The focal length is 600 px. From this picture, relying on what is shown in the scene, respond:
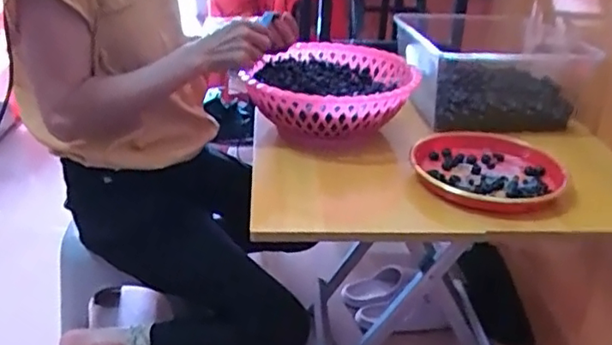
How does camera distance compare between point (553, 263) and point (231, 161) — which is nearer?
point (231, 161)

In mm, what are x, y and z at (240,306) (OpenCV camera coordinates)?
(-115, 236, 1053)

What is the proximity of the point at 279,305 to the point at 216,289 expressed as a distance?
115mm

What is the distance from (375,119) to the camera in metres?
0.939

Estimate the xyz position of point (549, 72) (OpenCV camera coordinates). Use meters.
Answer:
(0.491, -0.201, 1.204)

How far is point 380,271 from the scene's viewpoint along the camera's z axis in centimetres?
145.4

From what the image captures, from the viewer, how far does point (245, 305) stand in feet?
3.453

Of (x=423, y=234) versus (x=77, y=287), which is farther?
(x=77, y=287)

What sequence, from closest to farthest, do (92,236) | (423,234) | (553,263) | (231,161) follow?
(423,234) < (92,236) < (231,161) < (553,263)

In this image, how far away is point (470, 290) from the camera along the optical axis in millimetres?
1482

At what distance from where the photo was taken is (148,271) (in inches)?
40.35

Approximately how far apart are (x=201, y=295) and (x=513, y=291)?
0.805 meters

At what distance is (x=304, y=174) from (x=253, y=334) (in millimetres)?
308

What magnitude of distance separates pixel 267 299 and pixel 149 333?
22.1cm

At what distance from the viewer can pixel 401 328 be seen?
4.465 feet

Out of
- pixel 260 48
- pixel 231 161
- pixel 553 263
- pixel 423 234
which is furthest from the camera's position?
pixel 553 263

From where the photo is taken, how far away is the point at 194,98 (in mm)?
1110

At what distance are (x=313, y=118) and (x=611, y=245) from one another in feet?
2.535

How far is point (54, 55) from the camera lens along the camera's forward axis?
0.803 m

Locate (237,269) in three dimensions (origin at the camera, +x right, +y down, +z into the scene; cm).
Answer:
(-11.9, 16.9, 104.9)

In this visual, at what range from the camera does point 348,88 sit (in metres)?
1.058

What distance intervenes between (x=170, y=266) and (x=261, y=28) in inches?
16.90
